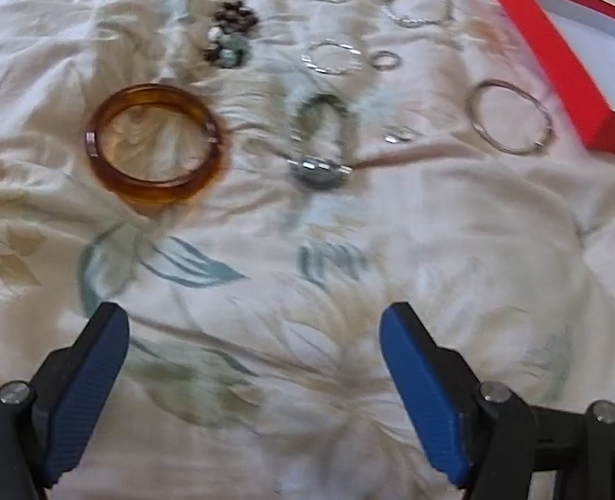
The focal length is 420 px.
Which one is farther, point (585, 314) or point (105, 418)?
point (585, 314)

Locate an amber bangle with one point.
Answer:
(157, 154)

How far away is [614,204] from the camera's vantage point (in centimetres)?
23.1

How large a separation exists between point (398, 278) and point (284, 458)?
87 mm

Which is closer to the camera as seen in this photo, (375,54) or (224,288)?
(224,288)

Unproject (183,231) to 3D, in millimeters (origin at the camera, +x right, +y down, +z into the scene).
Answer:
(-58, -8, 193)

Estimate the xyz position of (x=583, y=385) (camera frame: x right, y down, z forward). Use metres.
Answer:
(0.132, 0.068, 0.161)

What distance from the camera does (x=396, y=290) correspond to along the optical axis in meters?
0.174

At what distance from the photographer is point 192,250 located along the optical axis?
7.17 inches

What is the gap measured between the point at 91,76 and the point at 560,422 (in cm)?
25.7

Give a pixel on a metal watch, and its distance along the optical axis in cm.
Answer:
[321, 142], 22.8 cm

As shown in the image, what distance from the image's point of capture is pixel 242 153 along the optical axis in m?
0.217

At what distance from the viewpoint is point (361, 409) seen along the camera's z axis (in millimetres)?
143

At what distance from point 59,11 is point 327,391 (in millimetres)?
321

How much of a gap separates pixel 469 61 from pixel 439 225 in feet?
0.572

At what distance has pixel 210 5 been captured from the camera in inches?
10.97

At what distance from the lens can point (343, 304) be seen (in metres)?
0.164

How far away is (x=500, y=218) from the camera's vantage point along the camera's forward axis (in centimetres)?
20.2

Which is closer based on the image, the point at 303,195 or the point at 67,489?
the point at 67,489
